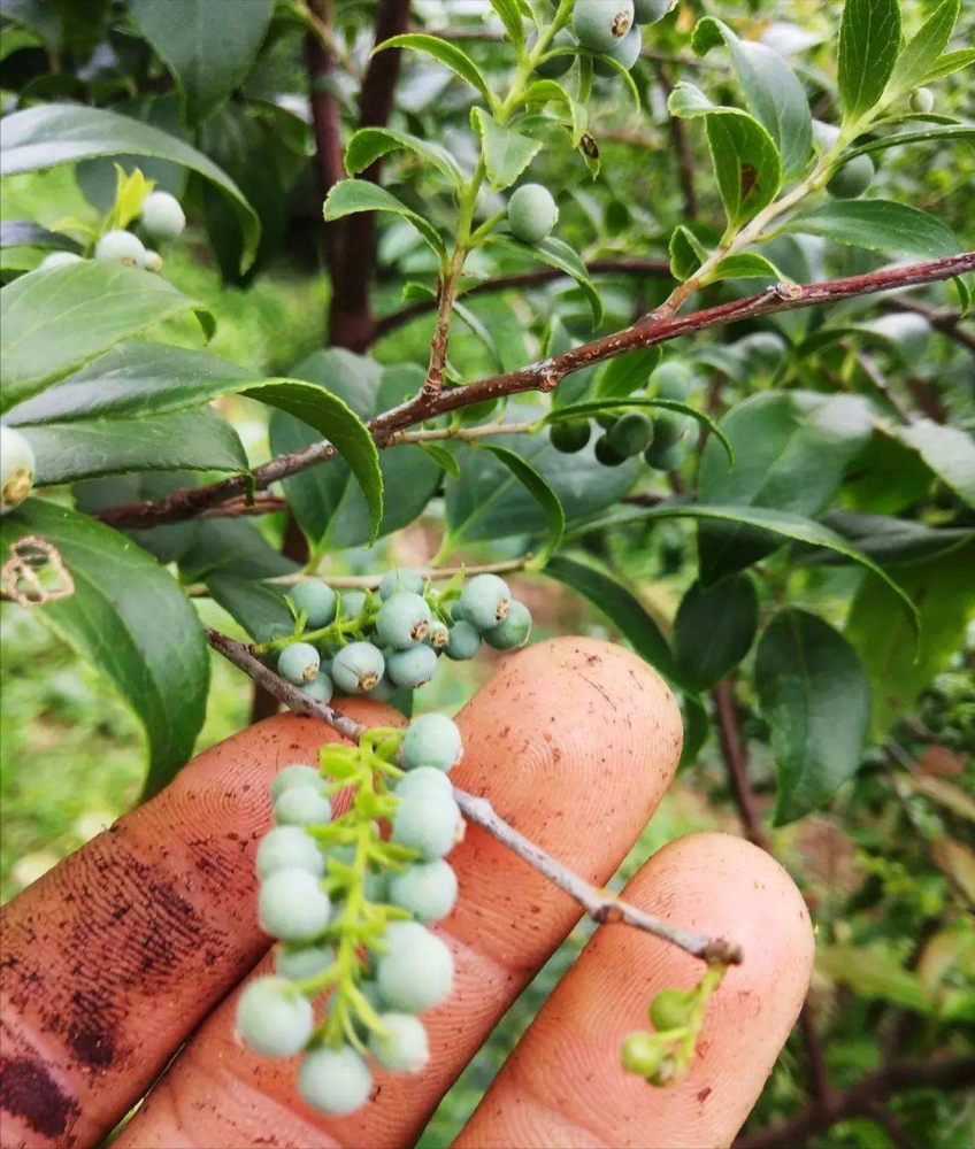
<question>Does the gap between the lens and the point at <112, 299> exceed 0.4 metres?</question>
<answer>No</answer>
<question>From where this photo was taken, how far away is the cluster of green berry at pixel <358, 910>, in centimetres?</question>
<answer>14.2</answer>
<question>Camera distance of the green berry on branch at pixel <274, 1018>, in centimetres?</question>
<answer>13.9</answer>
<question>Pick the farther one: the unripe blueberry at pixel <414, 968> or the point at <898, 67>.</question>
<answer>point at <898, 67></answer>
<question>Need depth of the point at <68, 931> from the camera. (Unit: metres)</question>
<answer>0.213</answer>
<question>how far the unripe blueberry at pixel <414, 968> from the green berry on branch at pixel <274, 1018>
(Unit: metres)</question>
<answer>0.014</answer>
